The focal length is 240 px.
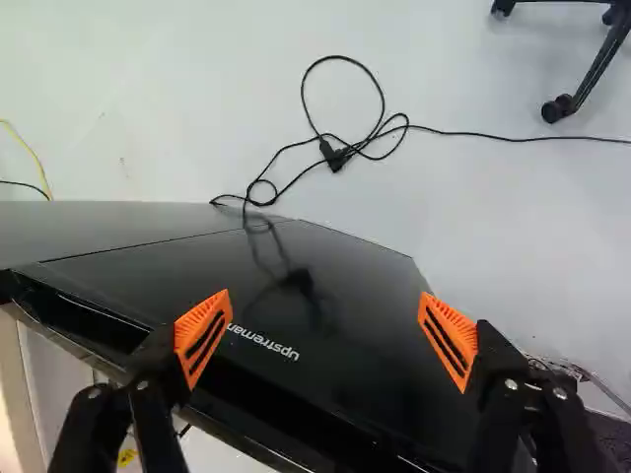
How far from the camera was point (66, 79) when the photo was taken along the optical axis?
1.126 m

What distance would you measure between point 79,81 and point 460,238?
1895mm

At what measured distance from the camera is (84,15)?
1049 mm

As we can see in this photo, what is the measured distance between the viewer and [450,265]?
33.97 inches

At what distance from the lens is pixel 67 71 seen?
1.117 metres

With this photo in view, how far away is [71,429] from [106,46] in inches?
65.48

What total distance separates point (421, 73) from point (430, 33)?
12.4cm

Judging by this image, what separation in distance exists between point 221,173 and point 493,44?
1.080m

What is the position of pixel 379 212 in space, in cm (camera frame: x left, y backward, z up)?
(-20.4, -89.3, 12.9)

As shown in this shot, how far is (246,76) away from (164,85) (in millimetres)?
402

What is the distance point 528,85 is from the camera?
0.732m

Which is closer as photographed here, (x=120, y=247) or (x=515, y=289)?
(x=120, y=247)

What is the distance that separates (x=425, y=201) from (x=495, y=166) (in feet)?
0.806

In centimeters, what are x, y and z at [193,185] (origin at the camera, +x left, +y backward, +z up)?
(58.8, -105.1, 27.1)

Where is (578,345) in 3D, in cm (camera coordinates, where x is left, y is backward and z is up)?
(-88.9, -80.0, -34.8)

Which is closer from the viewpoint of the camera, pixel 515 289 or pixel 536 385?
pixel 536 385

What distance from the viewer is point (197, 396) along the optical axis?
165 millimetres

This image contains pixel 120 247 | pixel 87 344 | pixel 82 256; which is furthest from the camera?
pixel 120 247

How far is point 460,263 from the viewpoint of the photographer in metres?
0.854

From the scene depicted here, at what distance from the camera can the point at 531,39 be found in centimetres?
71.0

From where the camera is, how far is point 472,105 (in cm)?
77.6

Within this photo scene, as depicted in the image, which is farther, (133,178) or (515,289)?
(133,178)

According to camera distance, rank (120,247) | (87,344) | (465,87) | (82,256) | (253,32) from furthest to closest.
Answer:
(253,32) > (465,87) > (120,247) > (82,256) > (87,344)
